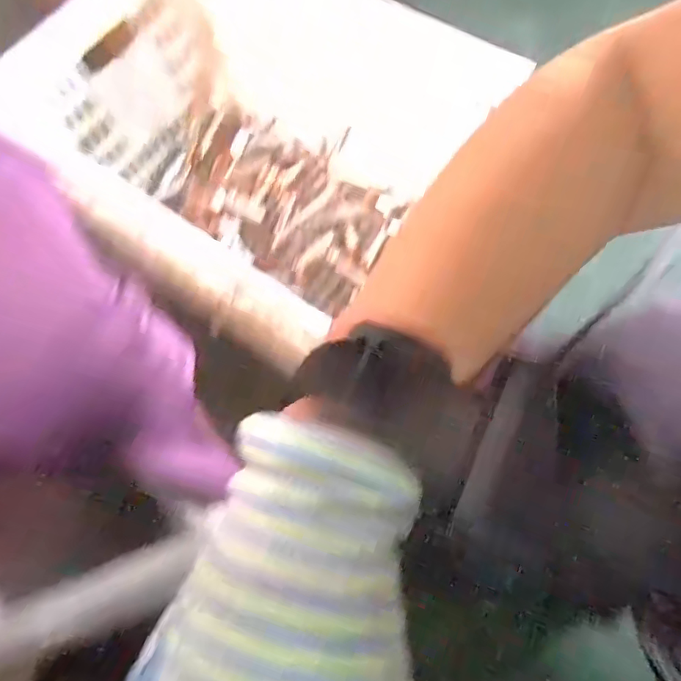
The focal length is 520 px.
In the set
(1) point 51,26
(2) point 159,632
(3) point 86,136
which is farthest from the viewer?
(3) point 86,136

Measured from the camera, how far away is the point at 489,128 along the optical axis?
0.706 feet

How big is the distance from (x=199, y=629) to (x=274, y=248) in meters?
0.726

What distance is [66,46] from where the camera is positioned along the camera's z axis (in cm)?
68.2

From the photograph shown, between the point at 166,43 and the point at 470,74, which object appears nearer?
the point at 470,74

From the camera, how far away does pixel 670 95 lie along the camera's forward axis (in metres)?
0.191

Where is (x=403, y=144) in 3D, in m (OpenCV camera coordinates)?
(0.090, -0.270, 0.735)

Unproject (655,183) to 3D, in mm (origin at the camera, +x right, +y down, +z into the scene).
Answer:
(127, -63, 205)

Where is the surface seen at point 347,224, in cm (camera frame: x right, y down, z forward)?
(1.4, -18.0, 82.3)

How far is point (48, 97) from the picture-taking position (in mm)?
692

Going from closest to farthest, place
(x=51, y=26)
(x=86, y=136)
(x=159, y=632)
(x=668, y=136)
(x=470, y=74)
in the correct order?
(x=159, y=632), (x=668, y=136), (x=470, y=74), (x=51, y=26), (x=86, y=136)

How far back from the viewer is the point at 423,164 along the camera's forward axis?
75.0cm

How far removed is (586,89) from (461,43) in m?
0.439

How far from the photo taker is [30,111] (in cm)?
67.7

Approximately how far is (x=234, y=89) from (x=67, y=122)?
29.2 centimetres

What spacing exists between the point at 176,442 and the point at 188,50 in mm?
657

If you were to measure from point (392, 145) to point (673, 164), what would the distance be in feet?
1.911

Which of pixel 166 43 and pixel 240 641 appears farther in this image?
pixel 166 43

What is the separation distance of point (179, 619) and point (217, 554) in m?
0.020

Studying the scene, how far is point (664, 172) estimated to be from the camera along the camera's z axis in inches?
7.95

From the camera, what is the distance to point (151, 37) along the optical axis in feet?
2.483

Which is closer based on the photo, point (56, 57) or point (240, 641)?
point (240, 641)

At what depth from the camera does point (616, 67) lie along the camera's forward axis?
0.645 feet
